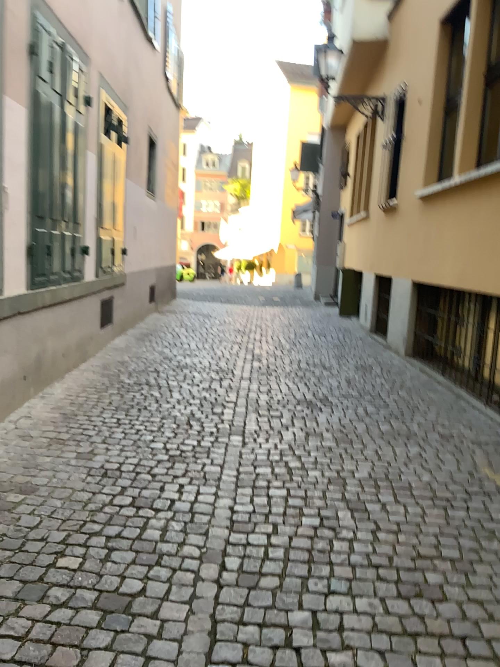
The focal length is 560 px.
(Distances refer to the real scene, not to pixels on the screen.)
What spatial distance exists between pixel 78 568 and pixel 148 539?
35cm

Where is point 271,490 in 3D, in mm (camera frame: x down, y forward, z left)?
(912, 3113, -122)

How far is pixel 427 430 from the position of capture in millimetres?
4379

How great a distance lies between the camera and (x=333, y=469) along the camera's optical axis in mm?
3436

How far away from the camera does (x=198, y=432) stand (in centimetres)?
396

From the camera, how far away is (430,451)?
3912 mm

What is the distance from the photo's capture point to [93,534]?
250cm

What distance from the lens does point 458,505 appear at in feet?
9.97

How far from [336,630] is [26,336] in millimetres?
3031

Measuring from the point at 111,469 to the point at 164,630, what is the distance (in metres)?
1.42

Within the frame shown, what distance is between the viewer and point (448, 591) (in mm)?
2219

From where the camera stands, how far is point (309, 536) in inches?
103

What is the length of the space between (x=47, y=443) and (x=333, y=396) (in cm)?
245

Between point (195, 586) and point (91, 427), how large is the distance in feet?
6.31

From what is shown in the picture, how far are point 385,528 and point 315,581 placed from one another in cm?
59

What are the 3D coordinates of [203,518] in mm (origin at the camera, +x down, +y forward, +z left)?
(943, 2738, 225)

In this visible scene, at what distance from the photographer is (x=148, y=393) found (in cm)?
470

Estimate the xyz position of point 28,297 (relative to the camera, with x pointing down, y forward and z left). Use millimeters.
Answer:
(-210, 4031, 1591)
